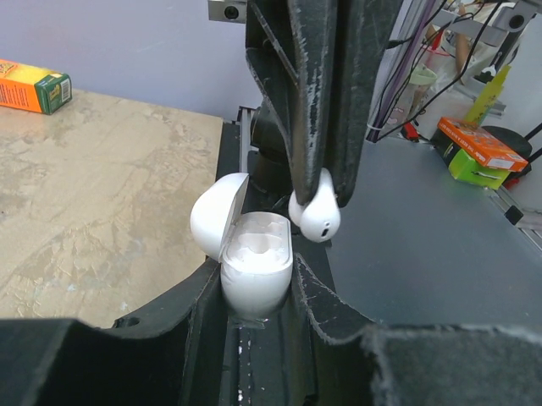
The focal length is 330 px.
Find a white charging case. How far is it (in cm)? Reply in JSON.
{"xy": [251, 243], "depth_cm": 11.7}
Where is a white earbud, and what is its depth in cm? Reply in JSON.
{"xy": [317, 219], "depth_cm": 10.0}
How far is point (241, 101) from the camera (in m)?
0.71
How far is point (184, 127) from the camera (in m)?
0.61
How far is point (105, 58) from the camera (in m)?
0.64
